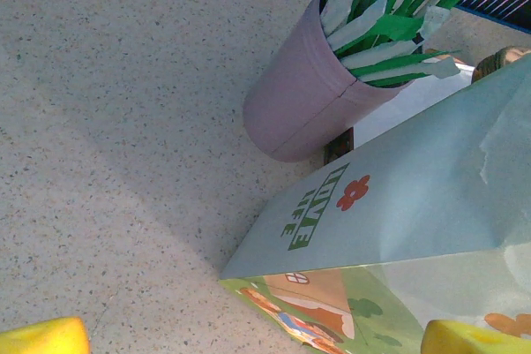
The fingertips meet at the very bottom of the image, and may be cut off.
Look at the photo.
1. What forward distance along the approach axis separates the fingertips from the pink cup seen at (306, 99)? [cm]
The forward offset of the pink cup seen at (306, 99) from the gripper's fingertips along the approach axis is 23.4 centimetres.
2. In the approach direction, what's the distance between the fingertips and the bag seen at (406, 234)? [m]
The along-axis distance from the fingertips to the bag seen at (406, 234) works out to 0.042 metres.
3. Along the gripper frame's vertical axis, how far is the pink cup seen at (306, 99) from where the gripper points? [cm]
The gripper's vertical error to the pink cup seen at (306, 99), expressed in its own frame, is 2.6 centimetres up.
